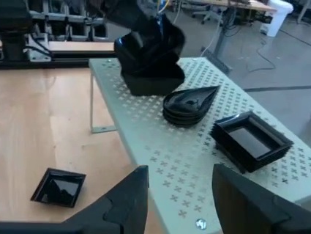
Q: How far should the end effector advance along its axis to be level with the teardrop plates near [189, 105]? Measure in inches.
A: 7.5 inches more.
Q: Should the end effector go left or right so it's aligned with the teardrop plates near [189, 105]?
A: Hmm, right.
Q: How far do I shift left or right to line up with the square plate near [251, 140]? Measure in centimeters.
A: It's 8.8 centimeters to the right.
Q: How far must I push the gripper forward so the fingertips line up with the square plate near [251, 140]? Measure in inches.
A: Looks like 5.2 inches.
